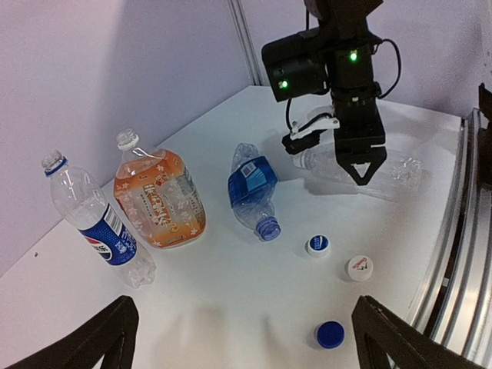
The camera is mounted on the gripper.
Q: If a crop box centered on the white cap near x=361, y=267 were slid until it was centered on the orange bottle near x=156, y=194, would it slide left or right?
A: Left.
Q: To help a person at the camera spot the blue cap near x=330, y=334, should I tell them it's left or right of the orange bottle near x=156, y=194?
A: Right.
Q: Suppose the white cap near x=361, y=267 gets bumped rightward in the photo. Does that move it toward the centre?
A: No.
